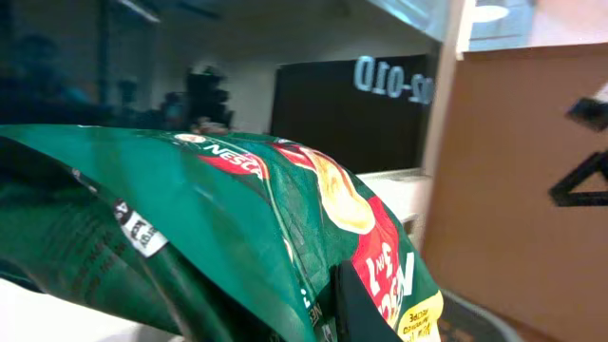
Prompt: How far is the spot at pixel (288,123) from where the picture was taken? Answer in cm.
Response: 70.1

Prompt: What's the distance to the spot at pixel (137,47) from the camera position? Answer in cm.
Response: 49.7

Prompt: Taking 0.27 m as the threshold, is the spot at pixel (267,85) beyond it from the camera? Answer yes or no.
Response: yes

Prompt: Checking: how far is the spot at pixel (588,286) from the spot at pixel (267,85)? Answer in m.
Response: 0.975

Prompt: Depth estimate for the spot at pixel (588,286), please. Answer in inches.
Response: 31.9

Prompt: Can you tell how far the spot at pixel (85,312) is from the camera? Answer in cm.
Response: 40.0

